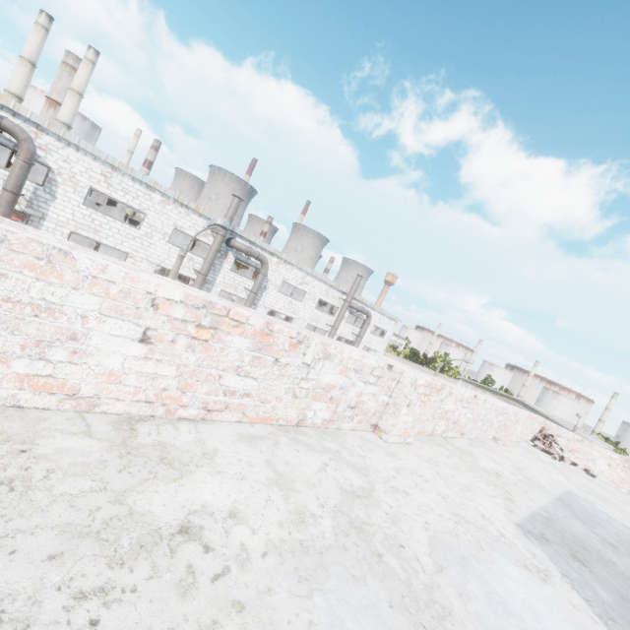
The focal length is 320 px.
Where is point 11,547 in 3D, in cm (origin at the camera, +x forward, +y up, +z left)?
(97, -71, 93)

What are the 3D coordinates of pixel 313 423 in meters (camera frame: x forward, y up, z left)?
(2.90, -1.00, 0.01)

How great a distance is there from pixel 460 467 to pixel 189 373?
3.49 metres

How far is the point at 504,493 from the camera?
12.0 feet

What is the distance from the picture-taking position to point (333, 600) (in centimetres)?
130

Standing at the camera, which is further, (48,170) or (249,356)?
(48,170)

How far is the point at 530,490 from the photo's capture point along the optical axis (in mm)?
4262

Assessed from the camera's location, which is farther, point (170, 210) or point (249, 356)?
point (170, 210)

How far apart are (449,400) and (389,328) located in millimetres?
32802

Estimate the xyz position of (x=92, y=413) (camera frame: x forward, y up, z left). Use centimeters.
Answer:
(171, -54, 121)

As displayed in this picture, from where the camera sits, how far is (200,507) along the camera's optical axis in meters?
1.44

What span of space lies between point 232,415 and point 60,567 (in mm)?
1343

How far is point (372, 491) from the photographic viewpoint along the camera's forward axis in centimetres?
230

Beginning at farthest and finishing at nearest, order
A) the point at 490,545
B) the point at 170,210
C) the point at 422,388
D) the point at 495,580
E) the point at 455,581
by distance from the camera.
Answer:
the point at 170,210 > the point at 422,388 > the point at 490,545 > the point at 495,580 > the point at 455,581

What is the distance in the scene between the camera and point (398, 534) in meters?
1.95

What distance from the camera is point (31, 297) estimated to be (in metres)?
1.41

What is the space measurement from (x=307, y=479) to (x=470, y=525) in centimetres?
148

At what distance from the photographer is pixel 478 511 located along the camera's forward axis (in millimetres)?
2834

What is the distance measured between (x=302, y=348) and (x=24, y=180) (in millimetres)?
18577

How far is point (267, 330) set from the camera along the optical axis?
224cm

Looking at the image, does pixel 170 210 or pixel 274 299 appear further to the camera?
pixel 274 299

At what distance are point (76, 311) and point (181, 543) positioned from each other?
3.76ft

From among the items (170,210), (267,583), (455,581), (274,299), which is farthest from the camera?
(274,299)
